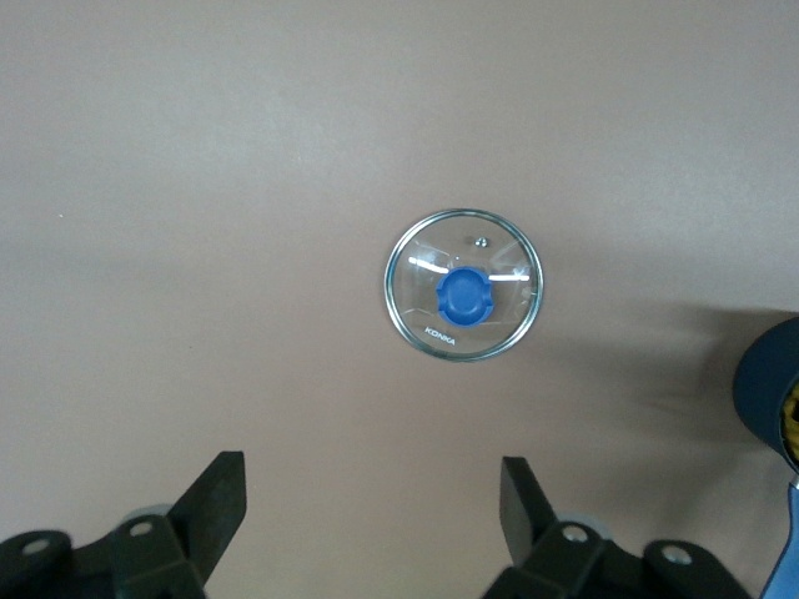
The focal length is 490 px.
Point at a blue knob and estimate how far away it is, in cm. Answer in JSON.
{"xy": [465, 287], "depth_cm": 48.7}
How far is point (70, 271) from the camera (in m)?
0.566
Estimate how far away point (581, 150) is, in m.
0.502
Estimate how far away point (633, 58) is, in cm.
47.9
